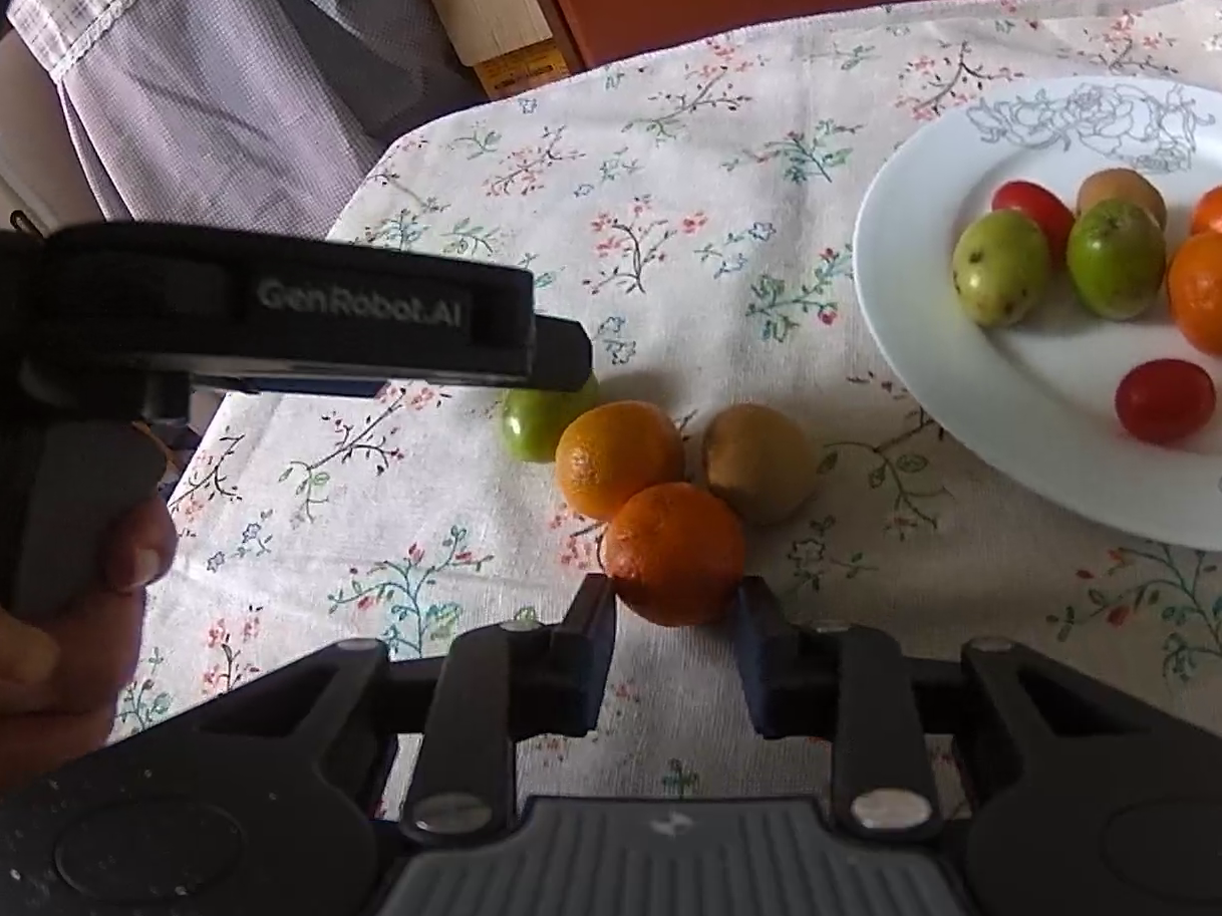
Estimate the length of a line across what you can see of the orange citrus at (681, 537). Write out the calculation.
True size ≈ 2.7 cm
Edges: (644, 617), (704, 490)
Size in the image = √((704 − 644)² + (617 − 490)²) = 140 px
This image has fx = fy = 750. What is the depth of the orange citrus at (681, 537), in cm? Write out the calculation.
Depth = focal length × true size ÷ size in the image = 750 × 2.7 ÷ 140 = 14.5 cm
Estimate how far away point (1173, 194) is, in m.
0.202
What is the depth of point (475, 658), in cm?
8.6
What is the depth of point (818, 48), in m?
0.317
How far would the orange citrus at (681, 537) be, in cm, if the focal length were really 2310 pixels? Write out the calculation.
Depth = focal length × true size ÷ size in the image = 2310 × 2.7 ÷ 140 = 44.5 cm
